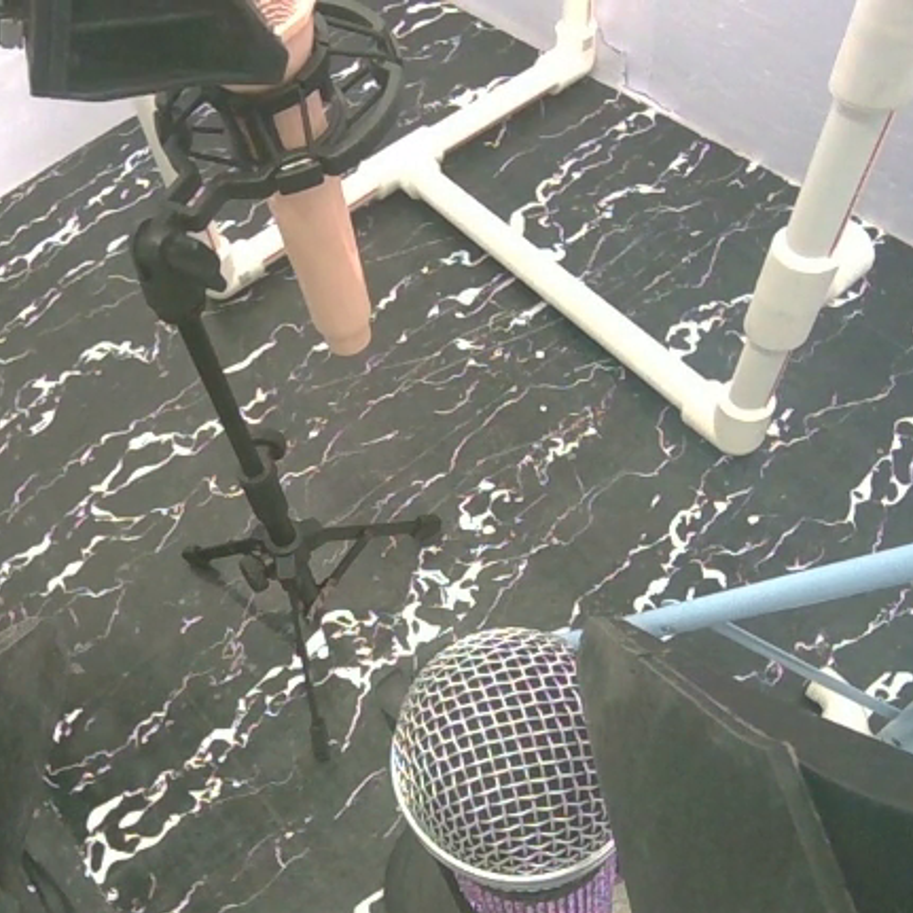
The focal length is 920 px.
Pushing it toward the image centre, which direction does the pink microphone @ (314, 223) go: right or left?
Options: right | left
right
If the items were listed from top to bottom as they appear in the image, would the pink microphone @ (314, 223) come before the glittery purple microphone @ (496, 778)?
Options: no | yes
yes
In standard image pixel coordinates, would the check x(the glittery purple microphone @ (496, 778)) < x(the pink microphone @ (314, 223)) pass?
Options: yes | no
no
